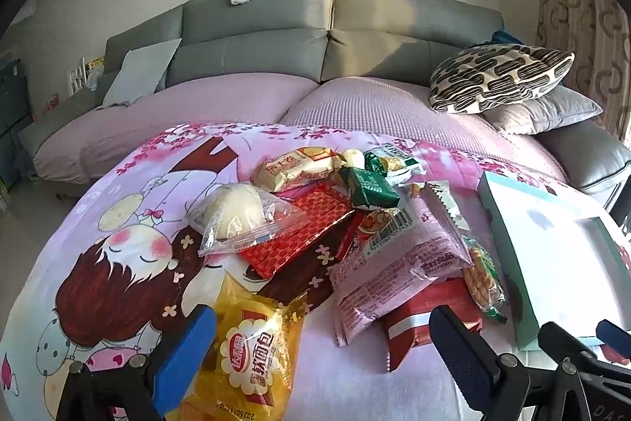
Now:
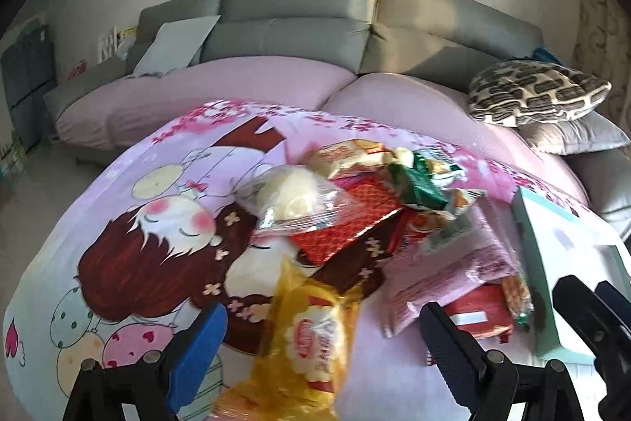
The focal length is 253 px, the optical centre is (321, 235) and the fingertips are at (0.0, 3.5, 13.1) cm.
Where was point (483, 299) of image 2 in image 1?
[442, 295]
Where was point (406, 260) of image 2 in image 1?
[350, 265]
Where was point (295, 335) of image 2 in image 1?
[229, 349]
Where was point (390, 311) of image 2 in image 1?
[340, 319]
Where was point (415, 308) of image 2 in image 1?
[363, 314]
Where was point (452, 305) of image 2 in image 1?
[405, 307]
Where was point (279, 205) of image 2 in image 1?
[221, 223]
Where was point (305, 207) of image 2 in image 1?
[246, 223]
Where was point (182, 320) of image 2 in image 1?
[146, 342]
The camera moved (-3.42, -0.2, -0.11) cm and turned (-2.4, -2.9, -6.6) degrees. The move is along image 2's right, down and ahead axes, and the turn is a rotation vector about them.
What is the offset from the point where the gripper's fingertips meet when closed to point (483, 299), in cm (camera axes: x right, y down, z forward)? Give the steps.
Same point in image 1: (442, 295)
Lens distortion: too large to triangulate
Depth ≈ 16.0 cm
Right of the camera ≈ 12.5 cm
Down from the camera ≈ 4.9 cm
Offset = (right, down, depth) - fingertips = (12.5, 4.9, 16.0) - (0.0, 3.5, 13.1) = (12.5, 1.4, 2.9) cm
Between the fingers? no
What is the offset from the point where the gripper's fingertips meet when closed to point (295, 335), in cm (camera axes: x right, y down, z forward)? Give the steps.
Same point in image 1: (229, 349)
Lens distortion: too large to triangulate
Depth ≈ 11.9 cm
Right of the camera ≈ -1.3 cm
Down from the camera ≈ 5.0 cm
Offset = (right, down, depth) - fingertips = (-1.3, 5.0, 11.9) - (0.0, 3.5, 13.1) = (-1.3, 1.5, -1.2) cm
Between the fingers? maybe
